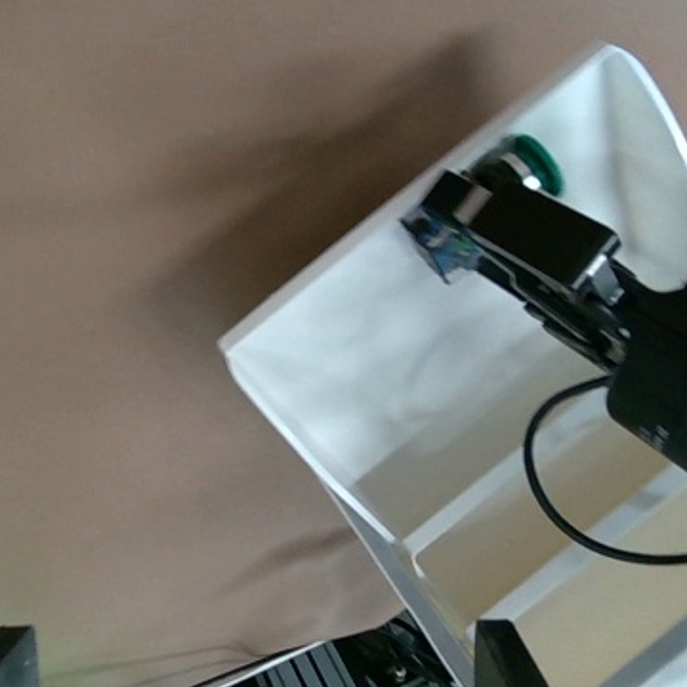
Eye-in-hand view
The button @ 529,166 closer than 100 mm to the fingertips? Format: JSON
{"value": false}

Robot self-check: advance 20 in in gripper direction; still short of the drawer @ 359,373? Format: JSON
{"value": false}

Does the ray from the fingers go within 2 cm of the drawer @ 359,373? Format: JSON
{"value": false}

